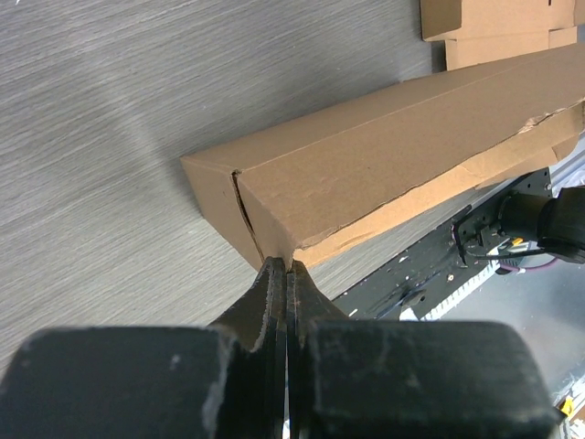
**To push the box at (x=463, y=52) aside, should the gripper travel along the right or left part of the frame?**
right

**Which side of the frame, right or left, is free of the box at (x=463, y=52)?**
left

